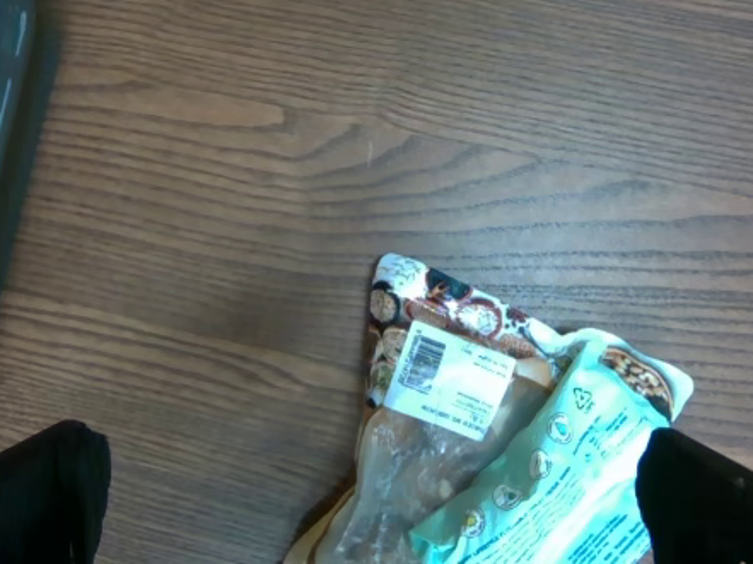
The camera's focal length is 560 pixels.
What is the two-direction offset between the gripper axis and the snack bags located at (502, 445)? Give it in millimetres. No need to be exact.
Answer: right 60 millimeters, then down 106 millimeters
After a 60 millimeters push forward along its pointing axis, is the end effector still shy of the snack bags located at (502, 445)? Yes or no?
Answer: yes
